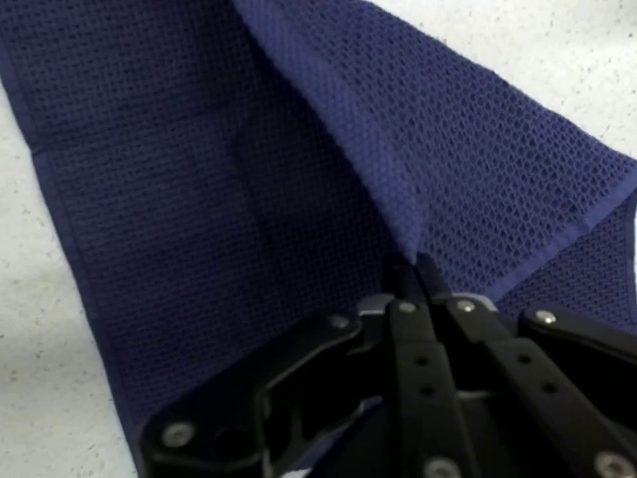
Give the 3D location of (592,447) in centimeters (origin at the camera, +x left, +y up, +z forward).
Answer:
(-4.2, -3.2, 7.4)

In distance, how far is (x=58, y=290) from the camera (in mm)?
265

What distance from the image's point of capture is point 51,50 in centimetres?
23.2

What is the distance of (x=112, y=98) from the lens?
0.789ft

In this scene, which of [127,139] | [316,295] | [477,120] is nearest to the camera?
[477,120]

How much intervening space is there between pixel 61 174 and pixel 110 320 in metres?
0.082

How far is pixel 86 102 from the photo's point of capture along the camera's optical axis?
240 mm

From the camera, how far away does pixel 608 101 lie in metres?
0.284

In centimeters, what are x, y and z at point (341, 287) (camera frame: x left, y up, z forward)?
(-1.3, -2.7, 27.0)

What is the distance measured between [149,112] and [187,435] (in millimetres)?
198

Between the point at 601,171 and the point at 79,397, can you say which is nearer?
the point at 601,171

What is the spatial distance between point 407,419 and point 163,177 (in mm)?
207

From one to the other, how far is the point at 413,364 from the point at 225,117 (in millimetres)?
191

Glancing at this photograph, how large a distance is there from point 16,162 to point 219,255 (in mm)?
111

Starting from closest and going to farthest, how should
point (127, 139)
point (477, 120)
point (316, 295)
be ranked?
point (477, 120) → point (127, 139) → point (316, 295)

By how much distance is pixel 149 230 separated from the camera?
258 mm

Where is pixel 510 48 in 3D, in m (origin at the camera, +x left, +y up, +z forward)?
(-0.107, 0.106, 0.267)

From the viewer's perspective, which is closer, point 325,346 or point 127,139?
point 325,346

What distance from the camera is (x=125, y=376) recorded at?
0.282m

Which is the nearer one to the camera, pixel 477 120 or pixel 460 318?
pixel 460 318

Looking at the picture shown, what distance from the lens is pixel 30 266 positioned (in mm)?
259

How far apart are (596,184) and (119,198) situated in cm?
23.5

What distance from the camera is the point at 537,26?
10.50 inches
